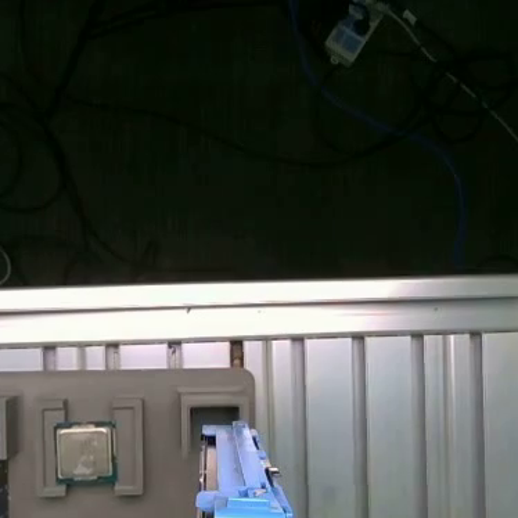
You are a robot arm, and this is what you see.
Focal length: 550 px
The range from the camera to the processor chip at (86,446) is 32.9 cm.
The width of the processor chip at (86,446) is 3.4 cm.
